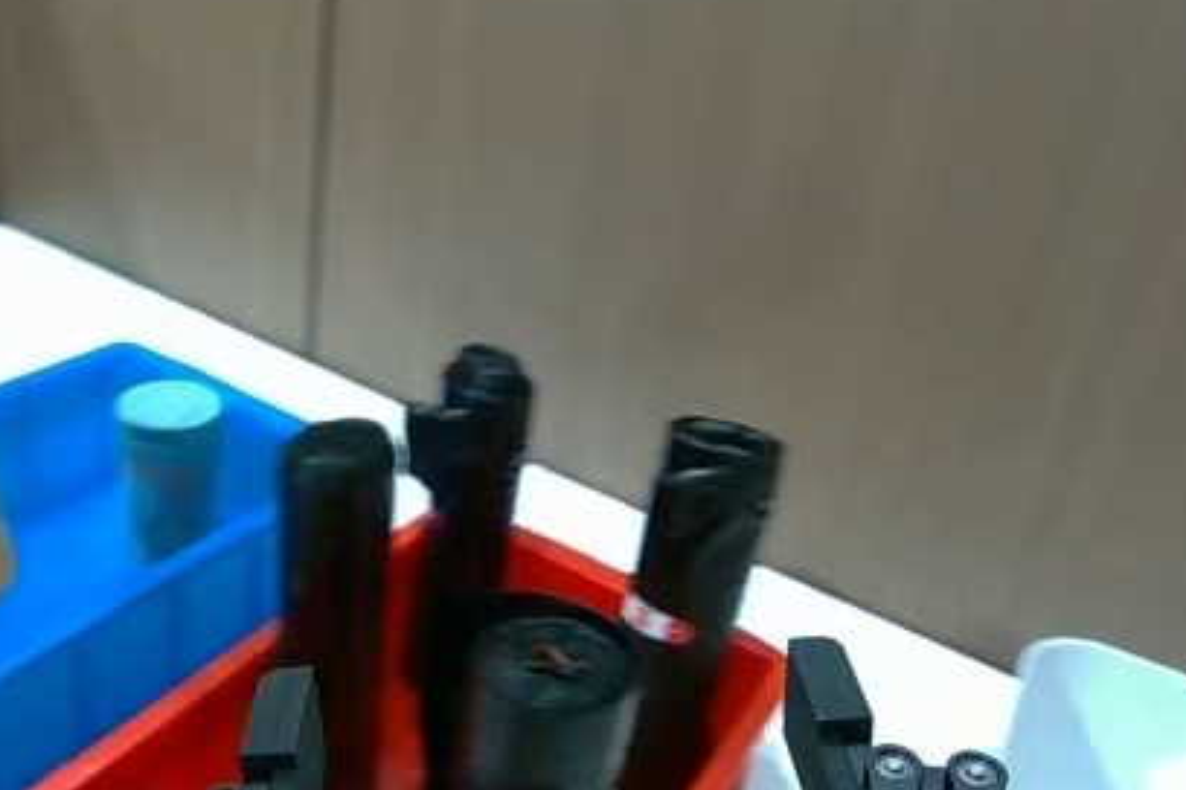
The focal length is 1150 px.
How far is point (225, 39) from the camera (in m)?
0.739
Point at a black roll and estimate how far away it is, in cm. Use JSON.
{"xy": [341, 460], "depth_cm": 37.3}
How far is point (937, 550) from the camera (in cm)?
58.9
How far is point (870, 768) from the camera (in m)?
0.136
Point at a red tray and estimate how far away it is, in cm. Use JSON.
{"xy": [172, 750], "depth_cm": 39.0}
